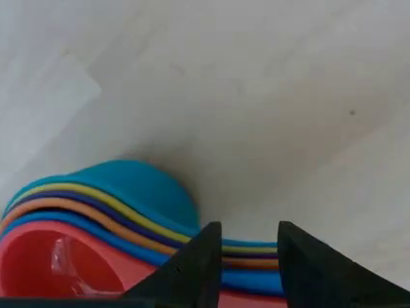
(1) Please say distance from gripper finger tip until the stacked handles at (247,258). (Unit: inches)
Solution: I estimate 0.3 inches.
